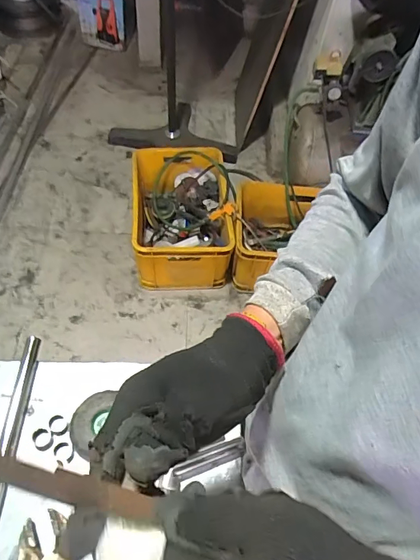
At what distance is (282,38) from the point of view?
1.736m

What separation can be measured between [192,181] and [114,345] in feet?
2.527

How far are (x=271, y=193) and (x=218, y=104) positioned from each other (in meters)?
1.041

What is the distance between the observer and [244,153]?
2.161m

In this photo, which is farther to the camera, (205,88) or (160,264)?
(205,88)

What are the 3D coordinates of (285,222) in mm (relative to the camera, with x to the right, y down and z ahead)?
(327, -242, 1803)

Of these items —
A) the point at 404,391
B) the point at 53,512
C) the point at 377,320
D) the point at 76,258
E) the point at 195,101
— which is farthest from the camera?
the point at 195,101

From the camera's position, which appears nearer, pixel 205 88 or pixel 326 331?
pixel 326 331

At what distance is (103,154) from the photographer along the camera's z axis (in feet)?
6.945

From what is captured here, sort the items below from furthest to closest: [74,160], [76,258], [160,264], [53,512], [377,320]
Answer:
[74,160]
[76,258]
[160,264]
[53,512]
[377,320]

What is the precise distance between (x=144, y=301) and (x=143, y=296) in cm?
2.2

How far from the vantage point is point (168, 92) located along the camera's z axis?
8.502 ft

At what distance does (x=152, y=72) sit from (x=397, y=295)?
8.757ft

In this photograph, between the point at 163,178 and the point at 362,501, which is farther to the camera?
the point at 163,178

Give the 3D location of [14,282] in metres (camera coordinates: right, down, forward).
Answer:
(-0.785, 0.014, 1.688)

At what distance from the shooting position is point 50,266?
69.81 inches

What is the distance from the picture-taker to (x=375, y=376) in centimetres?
24.6

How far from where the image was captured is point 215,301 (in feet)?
5.568

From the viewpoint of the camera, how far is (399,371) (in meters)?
0.230

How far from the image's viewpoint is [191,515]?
0.759 feet

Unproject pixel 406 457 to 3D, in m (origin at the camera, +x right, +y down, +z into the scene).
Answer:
(0.108, 0.097, 0.218)

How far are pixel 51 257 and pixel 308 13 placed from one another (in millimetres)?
1413

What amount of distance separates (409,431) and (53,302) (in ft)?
5.192
